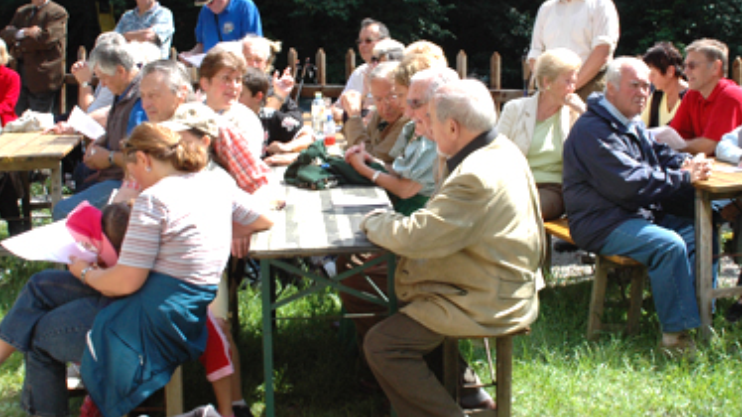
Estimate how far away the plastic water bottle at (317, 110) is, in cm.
603.5
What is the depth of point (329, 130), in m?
5.95
